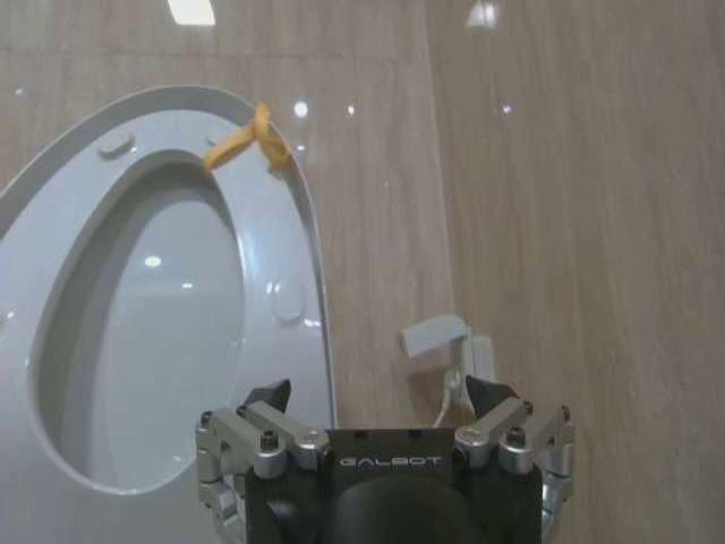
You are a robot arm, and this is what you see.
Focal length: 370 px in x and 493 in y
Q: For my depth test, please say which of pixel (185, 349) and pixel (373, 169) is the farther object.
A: Pixel (373, 169) is the more distant one.
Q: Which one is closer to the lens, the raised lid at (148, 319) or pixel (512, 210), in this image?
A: Closer: the raised lid at (148, 319)
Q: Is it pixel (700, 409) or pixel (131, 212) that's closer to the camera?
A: Looks like pixel (700, 409).
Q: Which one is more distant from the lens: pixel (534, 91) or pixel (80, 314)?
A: pixel (534, 91)
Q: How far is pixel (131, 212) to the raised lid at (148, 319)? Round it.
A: My estimate is 0.11 meters.
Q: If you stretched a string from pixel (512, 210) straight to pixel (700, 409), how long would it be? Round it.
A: ~0.31 meters
